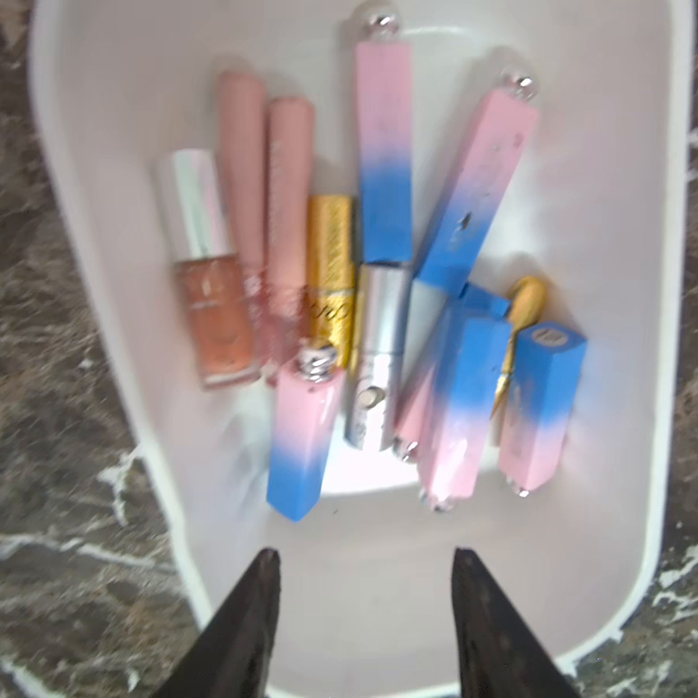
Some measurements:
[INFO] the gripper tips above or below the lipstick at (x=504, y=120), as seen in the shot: below
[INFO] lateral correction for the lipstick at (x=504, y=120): right
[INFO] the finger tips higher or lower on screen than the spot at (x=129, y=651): higher
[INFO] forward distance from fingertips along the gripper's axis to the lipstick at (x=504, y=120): 0.099 m
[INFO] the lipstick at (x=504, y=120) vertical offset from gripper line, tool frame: 0.093 m up
